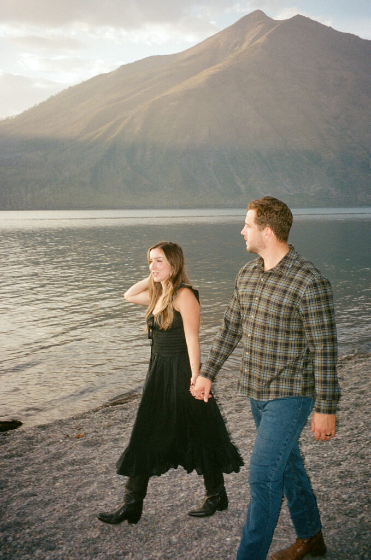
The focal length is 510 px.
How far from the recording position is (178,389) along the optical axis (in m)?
4.47

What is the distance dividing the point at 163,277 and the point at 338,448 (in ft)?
10.9

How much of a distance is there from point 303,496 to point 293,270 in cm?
170

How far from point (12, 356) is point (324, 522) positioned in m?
10.7

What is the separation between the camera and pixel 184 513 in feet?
15.7

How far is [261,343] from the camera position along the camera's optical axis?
12.1ft

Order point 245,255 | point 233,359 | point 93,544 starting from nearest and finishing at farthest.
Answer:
point 93,544
point 233,359
point 245,255

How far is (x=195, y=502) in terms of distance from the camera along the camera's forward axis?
5008mm

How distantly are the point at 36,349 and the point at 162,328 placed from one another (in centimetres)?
1074

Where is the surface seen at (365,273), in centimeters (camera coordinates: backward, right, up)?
(-3234, 1138, 43)

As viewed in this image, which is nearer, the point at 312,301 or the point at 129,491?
the point at 312,301

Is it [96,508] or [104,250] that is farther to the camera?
[104,250]

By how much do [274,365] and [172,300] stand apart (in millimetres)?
1177

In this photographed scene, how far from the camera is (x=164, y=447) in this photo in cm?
456

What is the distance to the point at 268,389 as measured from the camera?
363 centimetres

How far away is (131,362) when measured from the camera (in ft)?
42.1

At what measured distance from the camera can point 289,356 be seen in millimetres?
3600

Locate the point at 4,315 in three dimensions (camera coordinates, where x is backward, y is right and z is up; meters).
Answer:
(-19.41, -6.87, -1.34)

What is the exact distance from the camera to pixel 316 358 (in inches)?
137

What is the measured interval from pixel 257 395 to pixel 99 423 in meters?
4.50

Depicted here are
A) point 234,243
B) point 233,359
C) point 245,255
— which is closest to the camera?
point 233,359

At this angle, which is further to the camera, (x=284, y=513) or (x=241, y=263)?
(x=241, y=263)

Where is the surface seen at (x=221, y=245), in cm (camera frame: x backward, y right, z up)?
(-5709, 397, 388)
